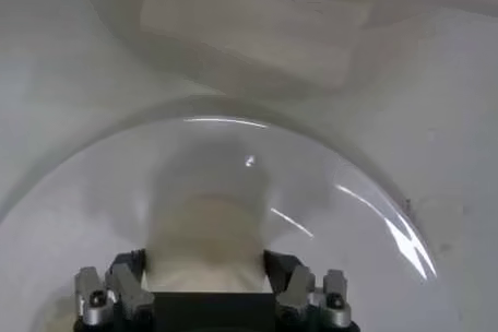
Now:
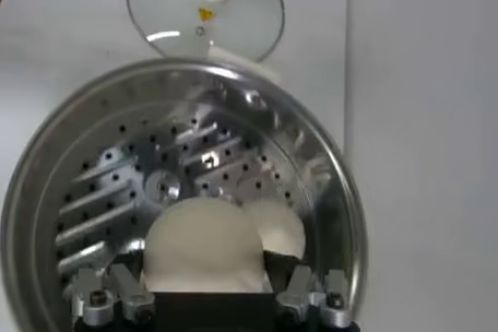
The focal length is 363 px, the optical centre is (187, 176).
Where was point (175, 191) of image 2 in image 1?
out of view
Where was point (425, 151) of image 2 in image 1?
out of view
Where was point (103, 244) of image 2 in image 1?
out of view
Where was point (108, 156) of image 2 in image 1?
out of view
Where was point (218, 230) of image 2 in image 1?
moved
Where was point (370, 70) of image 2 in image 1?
out of view
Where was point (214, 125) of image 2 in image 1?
out of view
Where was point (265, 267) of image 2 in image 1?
on the gripper
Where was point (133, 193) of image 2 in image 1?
out of view
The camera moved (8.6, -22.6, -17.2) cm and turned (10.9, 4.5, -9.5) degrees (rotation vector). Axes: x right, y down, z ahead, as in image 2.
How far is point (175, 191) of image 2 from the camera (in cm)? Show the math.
Same point in image 1: out of view, so can't triangulate
Depth by eye ≈ 36.6 cm
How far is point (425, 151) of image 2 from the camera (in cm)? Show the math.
Same point in image 1: out of view, so can't triangulate
Depth by eye ≈ 42.7 cm
